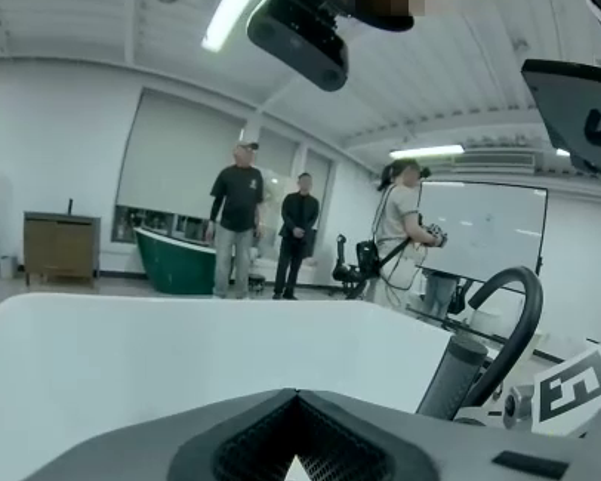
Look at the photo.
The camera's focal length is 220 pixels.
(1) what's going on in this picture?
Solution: a wide-angle view over a white surface shows a bright room where two people in dark tops stand near a green tub while another person wearing headgear and a rig stands by a whiteboard.
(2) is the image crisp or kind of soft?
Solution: it's kind of soft and low-res, with fine details on the people blurred.
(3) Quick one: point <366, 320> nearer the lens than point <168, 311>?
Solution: no
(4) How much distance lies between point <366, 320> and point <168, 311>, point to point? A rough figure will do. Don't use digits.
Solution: ninety-two centimetres
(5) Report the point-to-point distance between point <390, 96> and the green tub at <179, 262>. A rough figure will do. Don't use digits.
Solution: three hundred twenty centimetres
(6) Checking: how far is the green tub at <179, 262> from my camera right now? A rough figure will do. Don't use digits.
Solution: two hundred twenty-one centimetres
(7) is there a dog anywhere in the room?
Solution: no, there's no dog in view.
